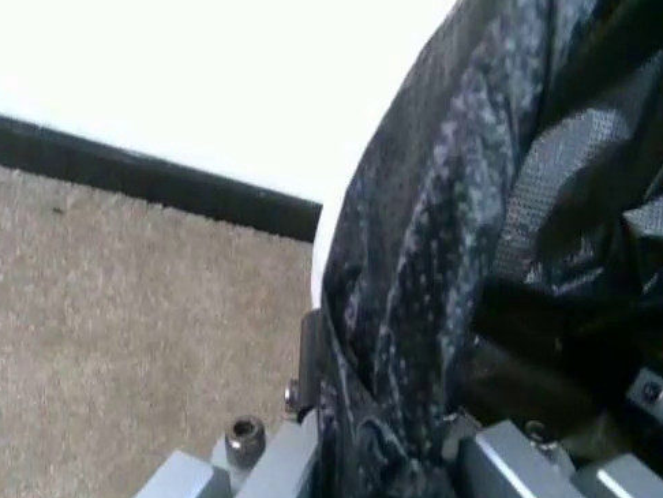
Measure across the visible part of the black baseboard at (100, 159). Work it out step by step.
Real span ≈ 4.2 cm
Endpoints: (94, 186), (104, 145)
Span in the image = √((104 - 94)² + (186 - 145)²) = 42 px
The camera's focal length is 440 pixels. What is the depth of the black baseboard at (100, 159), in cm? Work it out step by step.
Depth = focal length · real span / span in the image = 440 · 4.2 / 42 = 44.0 cm
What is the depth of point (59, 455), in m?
0.382
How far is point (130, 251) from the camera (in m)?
0.473
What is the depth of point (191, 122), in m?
0.436
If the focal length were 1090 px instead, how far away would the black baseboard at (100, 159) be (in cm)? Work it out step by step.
Depth = focal length · real span / span in the image = 1090 · 4.2 / 42 = 109.0 cm
